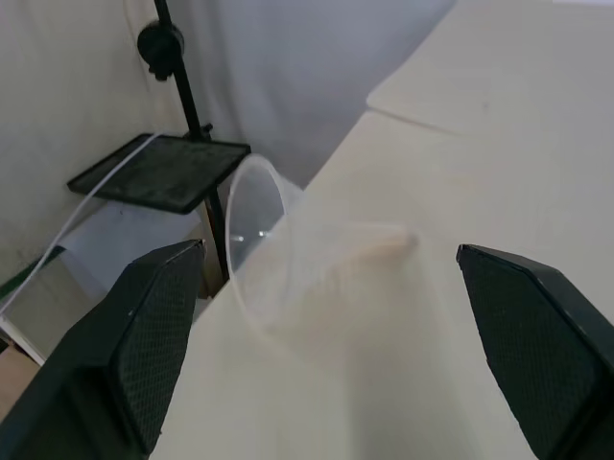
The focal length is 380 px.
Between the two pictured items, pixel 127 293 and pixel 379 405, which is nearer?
pixel 127 293

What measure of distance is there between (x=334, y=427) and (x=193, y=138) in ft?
2.56

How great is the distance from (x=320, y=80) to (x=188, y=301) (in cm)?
80.6

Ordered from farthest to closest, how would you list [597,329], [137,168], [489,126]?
1. [137,168]
2. [489,126]
3. [597,329]

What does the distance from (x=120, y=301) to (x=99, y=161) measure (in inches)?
32.56

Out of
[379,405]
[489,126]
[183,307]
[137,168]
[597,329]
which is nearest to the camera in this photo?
[597,329]

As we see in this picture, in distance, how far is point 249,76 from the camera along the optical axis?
921 mm

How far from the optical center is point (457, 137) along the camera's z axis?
0.24 meters

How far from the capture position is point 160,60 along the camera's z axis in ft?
2.46

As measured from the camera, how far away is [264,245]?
17.5 centimetres

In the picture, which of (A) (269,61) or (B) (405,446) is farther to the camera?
(A) (269,61)

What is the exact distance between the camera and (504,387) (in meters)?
0.08

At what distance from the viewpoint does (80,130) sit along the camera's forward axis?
742mm

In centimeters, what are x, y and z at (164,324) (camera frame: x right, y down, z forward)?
(-2.7, 1.8, 7.3)

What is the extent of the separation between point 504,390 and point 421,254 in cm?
9.1

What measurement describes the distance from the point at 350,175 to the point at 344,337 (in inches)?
4.06

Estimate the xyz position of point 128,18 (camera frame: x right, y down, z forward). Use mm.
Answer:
(-351, -423, 751)

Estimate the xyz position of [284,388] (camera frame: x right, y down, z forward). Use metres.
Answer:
(-0.007, 0.053, 0.127)

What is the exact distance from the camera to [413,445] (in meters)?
0.10

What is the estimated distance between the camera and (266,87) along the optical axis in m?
0.91

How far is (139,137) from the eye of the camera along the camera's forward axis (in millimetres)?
835

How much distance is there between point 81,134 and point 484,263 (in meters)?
0.84

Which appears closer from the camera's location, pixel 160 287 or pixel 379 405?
pixel 160 287
